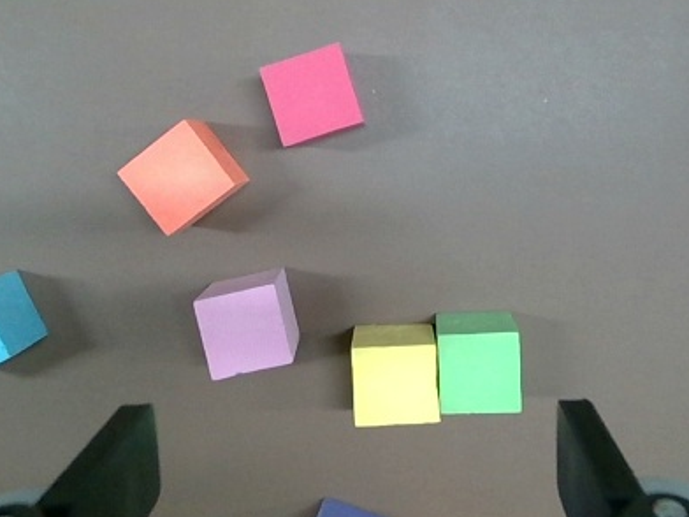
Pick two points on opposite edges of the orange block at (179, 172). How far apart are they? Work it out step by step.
True span ≈ 6.0 cm
Opposite edges: (156, 141), (209, 210)
Span in pixels = √((209 - 156)² + (210 - 141)²) = 87 px
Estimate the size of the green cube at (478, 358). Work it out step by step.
True span ≈ 7.5 cm
Opposite edges: (477, 311), (480, 411)
Span in pixels = √((480 - 477)² + (411 - 311)²) = 100 px
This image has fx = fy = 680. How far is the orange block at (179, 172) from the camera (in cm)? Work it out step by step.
Depth = focal length × true span / span in pixels = 680 × 6.0 / 87 = 46.9 cm
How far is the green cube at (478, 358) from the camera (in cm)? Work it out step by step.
Depth = focal length × true span / span in pixels = 680 × 7.5 / 100 = 51.0 cm
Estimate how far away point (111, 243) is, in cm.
54.3
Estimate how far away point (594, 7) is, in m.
0.54
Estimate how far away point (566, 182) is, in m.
0.55
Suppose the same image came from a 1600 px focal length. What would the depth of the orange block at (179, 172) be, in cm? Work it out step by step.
Depth = focal length × true span / span in pixels = 1600 × 6.0 / 87 = 110.3 cm
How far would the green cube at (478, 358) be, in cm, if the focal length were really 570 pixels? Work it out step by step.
Depth = focal length × true span / span in pixels = 570 × 7.5 / 100 = 42.8 cm
